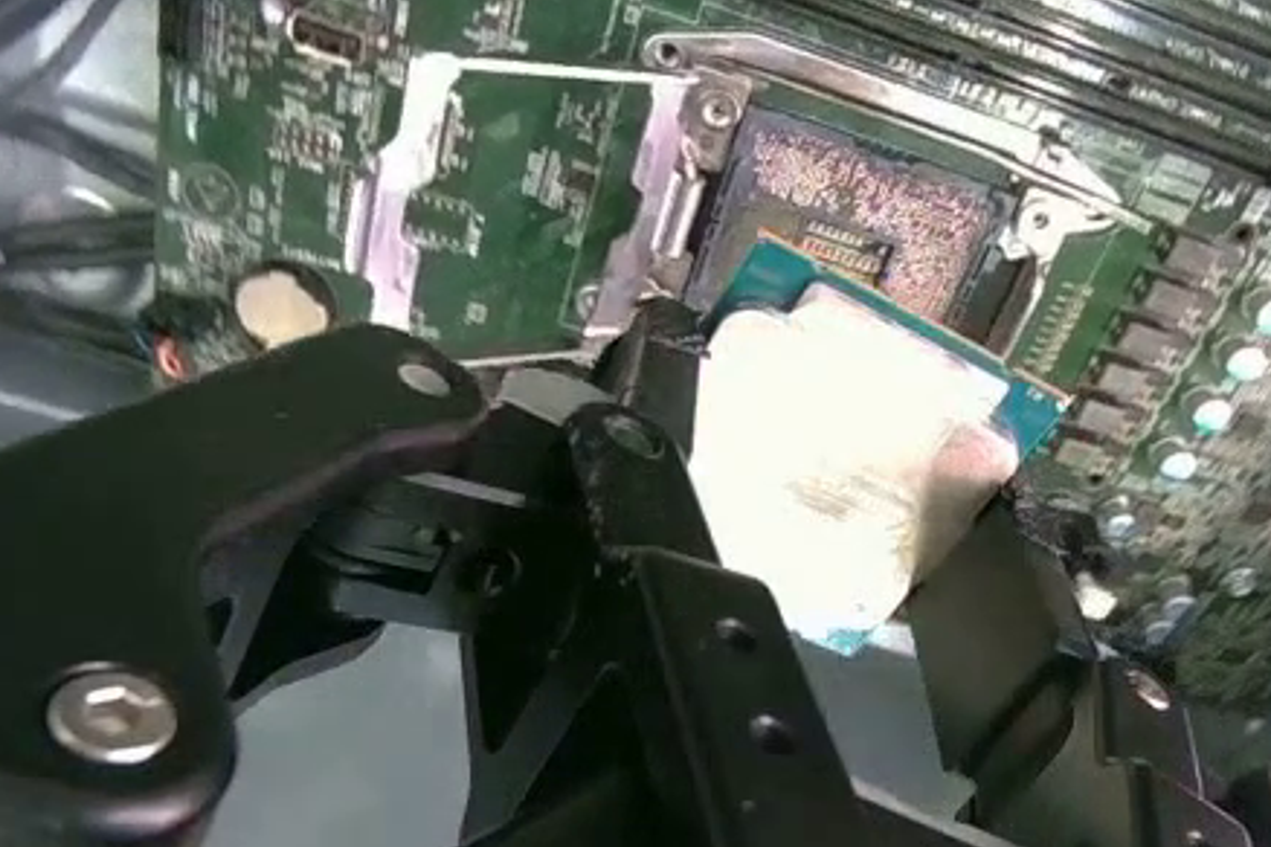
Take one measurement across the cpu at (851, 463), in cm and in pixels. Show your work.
True span ≈ 4.0 cm
Opposite edges: (701, 366), (959, 533)
Span in the image = √((959 − 701)² + (533 − 366)²) = 307 px
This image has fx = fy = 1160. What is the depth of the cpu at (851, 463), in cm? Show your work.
Depth = focal length × true span ÷ span in the image = 1160 × 4.0 ÷ 307 = 15.1 cm
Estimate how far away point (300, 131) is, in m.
0.236
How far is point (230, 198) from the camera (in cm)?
24.5
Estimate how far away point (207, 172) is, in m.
0.242
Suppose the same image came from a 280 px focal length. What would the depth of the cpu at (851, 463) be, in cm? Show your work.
Depth = focal length × true span ÷ span in the image = 280 × 4.0 ÷ 307 = 3.6 cm
